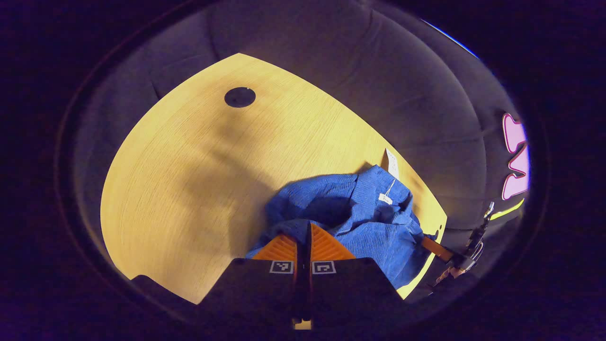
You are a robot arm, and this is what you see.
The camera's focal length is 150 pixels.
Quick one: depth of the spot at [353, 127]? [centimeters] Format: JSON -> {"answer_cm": 32.2}
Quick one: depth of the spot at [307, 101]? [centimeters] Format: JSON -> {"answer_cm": 28.8}
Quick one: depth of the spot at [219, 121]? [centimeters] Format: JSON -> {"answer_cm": 22.9}
